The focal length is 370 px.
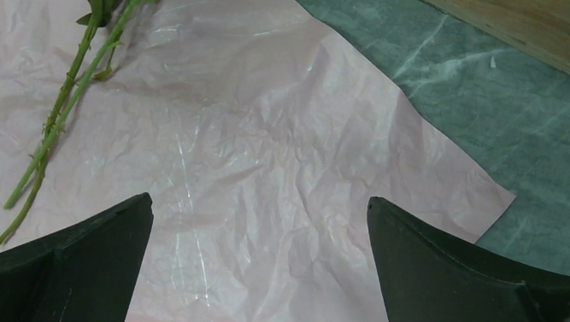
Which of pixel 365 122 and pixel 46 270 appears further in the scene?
pixel 365 122

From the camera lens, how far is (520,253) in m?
0.27

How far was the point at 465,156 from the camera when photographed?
0.920ft

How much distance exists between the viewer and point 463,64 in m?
0.29

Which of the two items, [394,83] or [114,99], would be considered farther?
[114,99]

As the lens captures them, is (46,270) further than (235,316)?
No

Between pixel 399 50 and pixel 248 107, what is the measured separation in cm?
13.0

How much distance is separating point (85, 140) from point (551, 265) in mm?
386

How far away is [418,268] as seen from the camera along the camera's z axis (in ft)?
0.33

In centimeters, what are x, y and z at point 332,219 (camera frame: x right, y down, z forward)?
(3.7, 4.5, 29.2)

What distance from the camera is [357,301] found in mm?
283

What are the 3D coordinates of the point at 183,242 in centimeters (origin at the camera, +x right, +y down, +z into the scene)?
(-8.5, 6.8, 30.7)

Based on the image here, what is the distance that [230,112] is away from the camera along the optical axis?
311mm

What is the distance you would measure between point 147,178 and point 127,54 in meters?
0.12

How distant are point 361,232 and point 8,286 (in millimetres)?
249

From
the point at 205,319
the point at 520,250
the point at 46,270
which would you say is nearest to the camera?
the point at 46,270

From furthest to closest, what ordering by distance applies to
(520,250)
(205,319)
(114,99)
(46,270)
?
(114,99) > (205,319) > (520,250) > (46,270)

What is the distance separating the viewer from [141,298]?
308 millimetres

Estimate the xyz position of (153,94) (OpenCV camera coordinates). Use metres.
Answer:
(-0.116, -0.059, 0.321)

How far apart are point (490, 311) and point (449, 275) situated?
0.01 metres

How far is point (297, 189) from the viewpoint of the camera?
11.74 inches

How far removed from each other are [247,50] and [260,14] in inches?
1.28

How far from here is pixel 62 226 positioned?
1.066 feet
